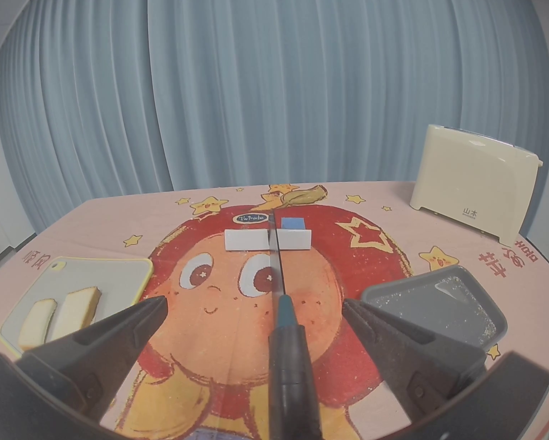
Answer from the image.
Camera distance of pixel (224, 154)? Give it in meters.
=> About 0.910m.
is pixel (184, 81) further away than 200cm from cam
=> No.
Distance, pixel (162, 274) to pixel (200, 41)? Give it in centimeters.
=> About 99.0cm.
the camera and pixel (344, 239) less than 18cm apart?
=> No.
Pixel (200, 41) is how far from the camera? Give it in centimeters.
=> About 59.1cm.
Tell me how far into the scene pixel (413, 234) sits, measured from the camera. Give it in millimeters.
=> About 258mm.
